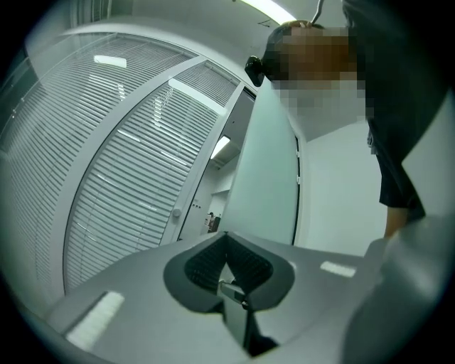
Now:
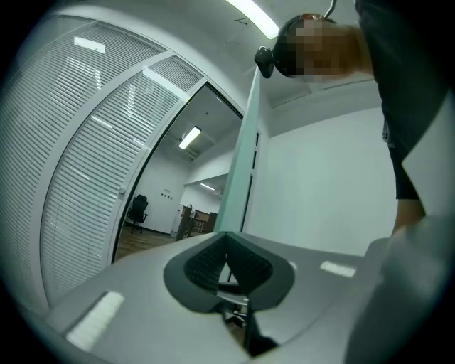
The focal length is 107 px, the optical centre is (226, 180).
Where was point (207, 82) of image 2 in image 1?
[245, 88]
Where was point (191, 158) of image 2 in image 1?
[218, 167]
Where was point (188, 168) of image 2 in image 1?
[215, 178]
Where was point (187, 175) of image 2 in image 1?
[214, 184]
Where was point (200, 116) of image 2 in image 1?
[229, 125]
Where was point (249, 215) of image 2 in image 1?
[298, 228]
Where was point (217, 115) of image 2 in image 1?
[244, 123]
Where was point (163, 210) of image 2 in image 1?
[192, 219]
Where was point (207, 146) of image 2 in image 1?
[234, 155]
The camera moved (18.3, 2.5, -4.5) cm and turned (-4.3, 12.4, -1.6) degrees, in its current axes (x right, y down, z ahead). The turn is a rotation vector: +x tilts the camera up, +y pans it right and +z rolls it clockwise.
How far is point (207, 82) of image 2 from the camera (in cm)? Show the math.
In image 1: (245, 88)
Lens distortion: too large to triangulate
Depth by eye ≈ 71.3 cm
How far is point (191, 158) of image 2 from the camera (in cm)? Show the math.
In image 1: (218, 167)
Lens distortion: small
Corrected for the turn = (218, 167) rotated by (4.3, -12.4, 1.6) degrees = (194, 157)
Disparity in x = 194 - 191 = 3 px, too small to triangulate
Depth by eye ≈ 378.6 cm
